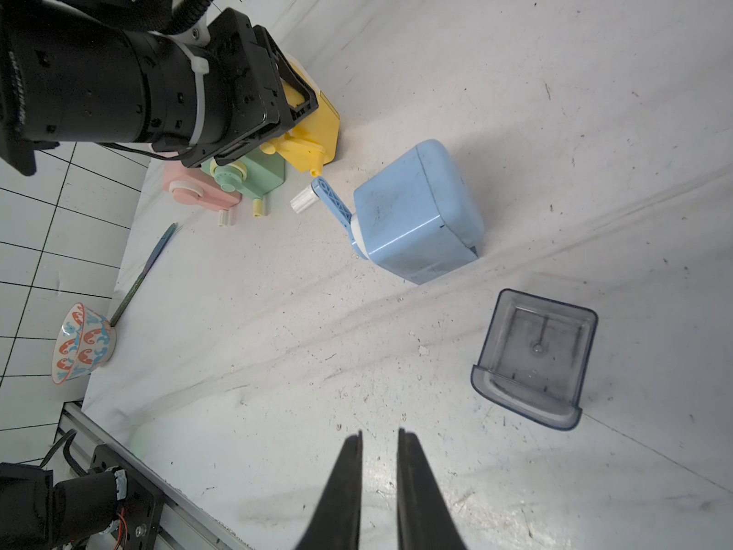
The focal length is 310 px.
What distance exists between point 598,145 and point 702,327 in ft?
0.38

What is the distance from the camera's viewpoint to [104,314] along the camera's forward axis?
625mm

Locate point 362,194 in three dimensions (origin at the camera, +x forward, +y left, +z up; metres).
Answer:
(0.196, 0.003, 0.048)

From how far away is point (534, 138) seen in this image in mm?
218

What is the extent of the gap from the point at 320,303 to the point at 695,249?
266mm

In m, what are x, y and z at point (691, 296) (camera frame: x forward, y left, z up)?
(0.155, -0.172, -0.010)

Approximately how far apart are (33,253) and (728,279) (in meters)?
0.86

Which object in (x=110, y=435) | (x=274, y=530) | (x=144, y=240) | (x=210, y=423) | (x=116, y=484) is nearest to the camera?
(x=274, y=530)

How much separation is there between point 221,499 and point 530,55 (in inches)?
18.38

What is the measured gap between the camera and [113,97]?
162 mm

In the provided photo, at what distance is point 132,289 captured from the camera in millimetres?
537

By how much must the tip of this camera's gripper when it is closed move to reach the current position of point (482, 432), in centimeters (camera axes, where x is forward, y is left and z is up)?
(10.3, -7.1, -4.5)

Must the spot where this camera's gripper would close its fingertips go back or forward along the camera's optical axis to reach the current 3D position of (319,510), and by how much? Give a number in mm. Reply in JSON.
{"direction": "back", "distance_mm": 29}

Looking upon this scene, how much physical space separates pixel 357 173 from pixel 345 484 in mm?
275

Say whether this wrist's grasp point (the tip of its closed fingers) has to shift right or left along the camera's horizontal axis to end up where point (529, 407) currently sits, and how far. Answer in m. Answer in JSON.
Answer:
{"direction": "right", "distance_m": 0.093}

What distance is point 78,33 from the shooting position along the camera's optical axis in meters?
0.15

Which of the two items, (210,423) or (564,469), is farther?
(210,423)

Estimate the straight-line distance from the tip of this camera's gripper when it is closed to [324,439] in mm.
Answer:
191

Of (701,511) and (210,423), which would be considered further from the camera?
(210,423)

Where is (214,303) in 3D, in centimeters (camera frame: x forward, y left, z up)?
(39.9, 19.2, -3.4)

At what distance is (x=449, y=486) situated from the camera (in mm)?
202

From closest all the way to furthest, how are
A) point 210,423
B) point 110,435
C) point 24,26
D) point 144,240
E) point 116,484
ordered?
point 24,26 → point 210,423 → point 116,484 → point 110,435 → point 144,240

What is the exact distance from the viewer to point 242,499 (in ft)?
0.99

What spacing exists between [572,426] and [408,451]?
11.6 cm

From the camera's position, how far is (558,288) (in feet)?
0.63

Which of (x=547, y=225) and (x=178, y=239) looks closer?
(x=547, y=225)

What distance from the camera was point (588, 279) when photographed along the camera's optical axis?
182 mm
